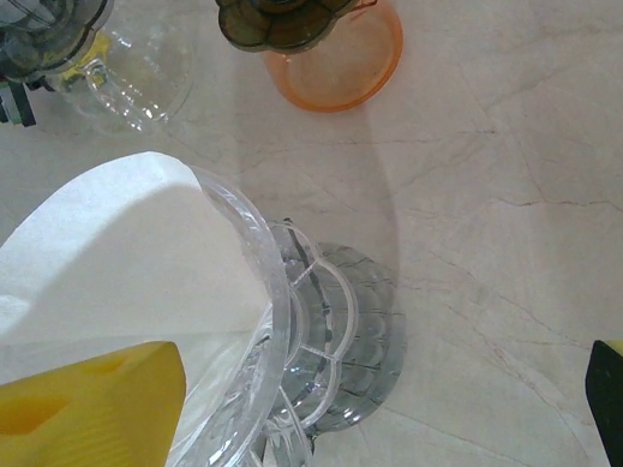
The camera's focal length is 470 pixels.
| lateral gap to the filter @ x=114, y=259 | left 0.087 meters |
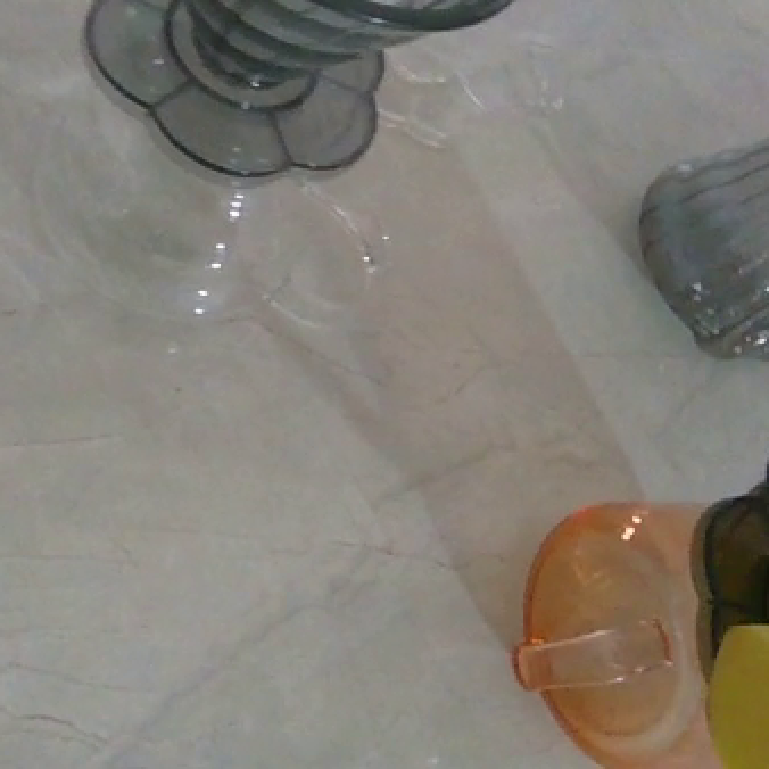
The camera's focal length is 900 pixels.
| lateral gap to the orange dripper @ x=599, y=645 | right 0.105 meters |
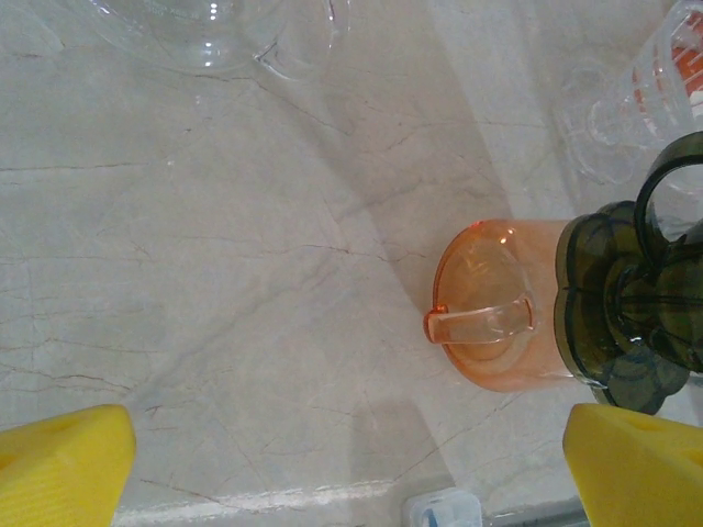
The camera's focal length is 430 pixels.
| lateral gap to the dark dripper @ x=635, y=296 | right 0.112 meters |
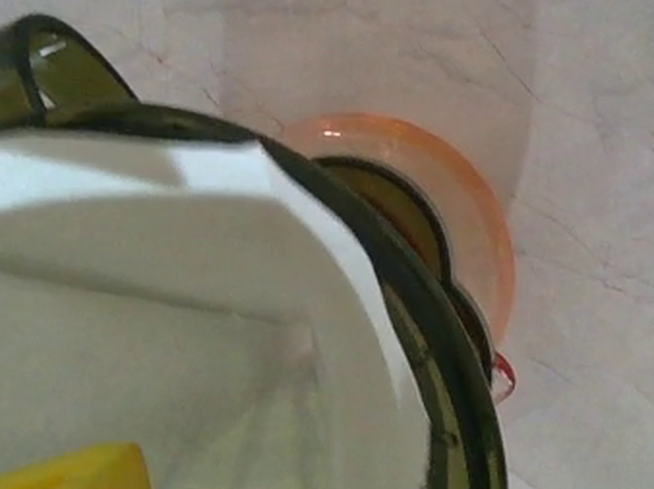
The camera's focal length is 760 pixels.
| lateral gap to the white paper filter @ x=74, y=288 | left 0.055 meters |
